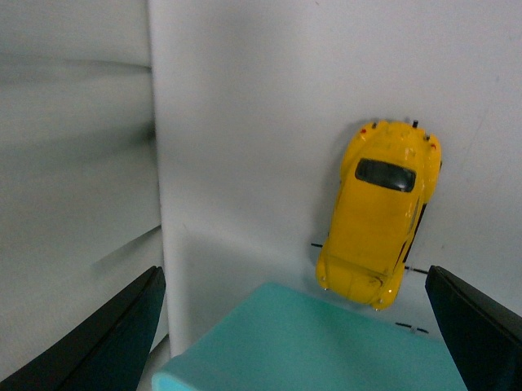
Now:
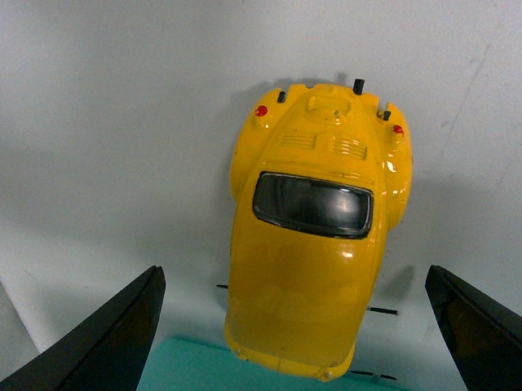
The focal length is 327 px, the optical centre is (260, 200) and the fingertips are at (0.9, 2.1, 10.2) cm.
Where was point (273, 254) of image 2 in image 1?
[362, 197]
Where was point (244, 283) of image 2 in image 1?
[344, 211]
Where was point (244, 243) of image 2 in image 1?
[348, 191]
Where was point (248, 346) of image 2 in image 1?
[335, 259]
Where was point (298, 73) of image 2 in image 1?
[383, 116]
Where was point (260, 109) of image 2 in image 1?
[362, 130]
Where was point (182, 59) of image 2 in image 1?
[322, 103]
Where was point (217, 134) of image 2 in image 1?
[334, 145]
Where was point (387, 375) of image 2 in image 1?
[422, 328]
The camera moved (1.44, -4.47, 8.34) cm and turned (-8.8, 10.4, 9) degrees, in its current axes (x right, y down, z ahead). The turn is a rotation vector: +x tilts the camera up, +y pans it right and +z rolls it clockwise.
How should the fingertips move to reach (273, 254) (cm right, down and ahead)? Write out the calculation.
Match in image 1: (362, 197)
Lens distortion: small
With the camera's turn undone = (362, 197) rotated by (8.8, -10.4, -9) degrees = (295, 136)
Parallax in y = 136 - 254 = -118 px
Pixels from centre = 136 - 200 = -64 px
Depth = (focal length × move down - pixels from centre × move ahead) / parallax = (327 × (-4.47) - (-64) × 8.34) / (-118) = (-1461.69 - (-533.76)) / (-118) = -927.93 / (-118) = 7.9 cm
Right of the camera = (x - centre x) × depth / focal length = (273 - 260) × 7.9 / 327 = 0.3 cm
Down from the camera = (y - centre y) × depth / focal length = (254 - 200) × 7.9 / 327 = 1.3 cm
From the fingertips = (right, down, depth) - fingertips = (0.3, 1.3, 7.9) - (0.9, 2.1, 10.2) = (-0.6, -0.8, -2.3) cm
Between the fingers? no
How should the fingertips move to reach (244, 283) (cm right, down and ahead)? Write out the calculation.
Match in image 1: (344, 211)
Lens distortion: small
With the camera's turn undone = (344, 211) rotated by (8.8, -10.4, -9) degrees = (280, 153)
Parallax in y = 153 - 283 = -130 px
Pixels from centre = 153 - 200 = -47 px
Depth = (focal length × move down - pixels from centre × move ahead) / parallax = (327 × (-4.47) - (-47) × 8.34) / (-130) = (-1461.69 - (-391.98)) / (-130) = -1069.71 / (-130) = 8.2 cm
Right of the camera = (x - centre x) × depth / focal length = (244 - 260) × 8.2 / 327 = -0.4 cm
Down from the camera = (y - centre y) × depth / focal length = (283 - 200) × 8.2 / 327 = 2.1 cm
From the fingertips = (right, down, depth) - fingertips = (-0.4, 2.1, 8.2) - (0.9, 2.1, 10.2) = (-1.3, 0.0, -2.0) cm
Between the fingers? yes
